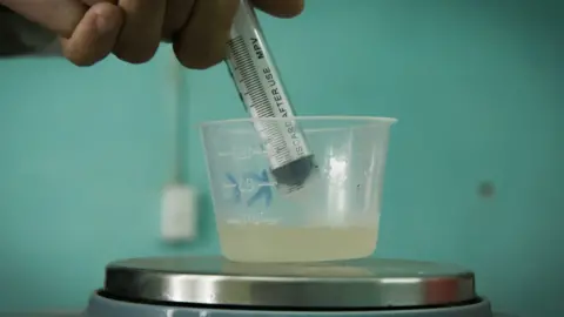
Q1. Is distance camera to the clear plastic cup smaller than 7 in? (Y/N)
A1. N

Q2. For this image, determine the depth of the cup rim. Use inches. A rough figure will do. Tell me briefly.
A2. The cup rim is at a depth of 16 in.

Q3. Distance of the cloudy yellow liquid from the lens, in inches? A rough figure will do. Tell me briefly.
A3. The cloudy yellow liquid lies at roughly 17 in from the camera.

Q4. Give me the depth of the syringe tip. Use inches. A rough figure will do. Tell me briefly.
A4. The depth of the syringe tip is 17 in.

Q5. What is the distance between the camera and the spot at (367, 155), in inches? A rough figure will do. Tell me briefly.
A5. Looking through the camera, the spot at (367, 155) is about 17 in away.

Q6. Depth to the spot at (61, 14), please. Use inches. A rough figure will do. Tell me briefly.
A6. Seen from the camera, the spot at (61, 14) lies at a depth of 16 in.

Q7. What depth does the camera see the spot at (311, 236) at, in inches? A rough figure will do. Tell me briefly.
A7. The estimated depth of the spot at (311, 236) from the camera is 17 in.

